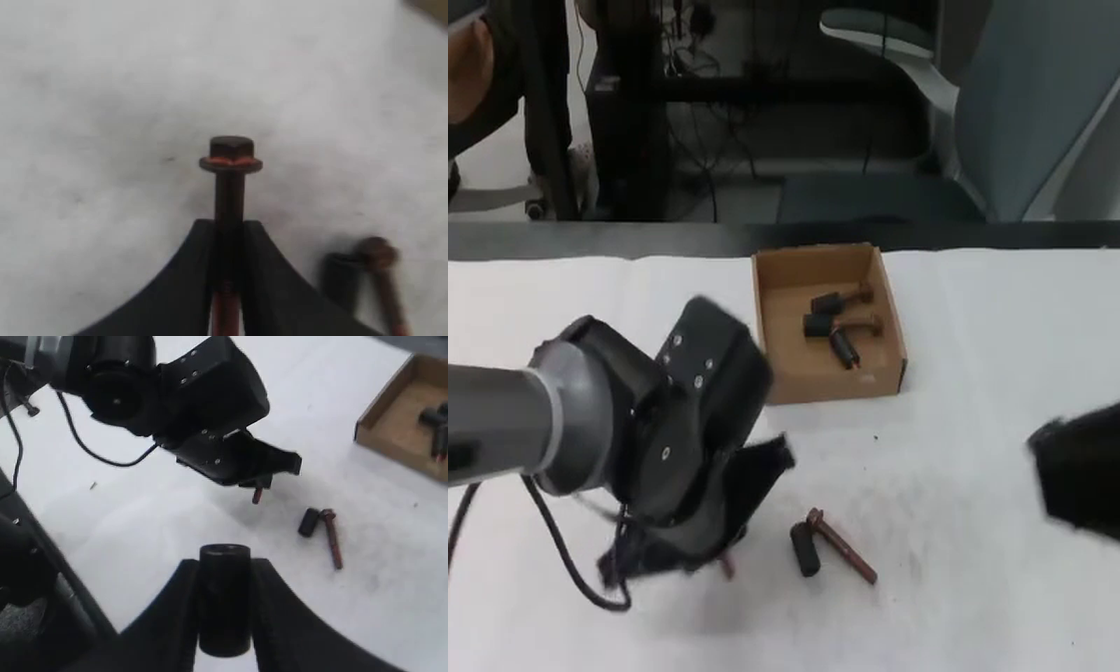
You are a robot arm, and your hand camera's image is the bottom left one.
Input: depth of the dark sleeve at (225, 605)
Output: 4.2 inches
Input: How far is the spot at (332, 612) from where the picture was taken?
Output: 15.5 inches
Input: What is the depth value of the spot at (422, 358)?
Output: 20.0 inches
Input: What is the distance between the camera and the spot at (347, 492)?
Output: 18.4 inches
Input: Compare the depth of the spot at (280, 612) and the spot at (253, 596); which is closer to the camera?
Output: the spot at (280, 612)
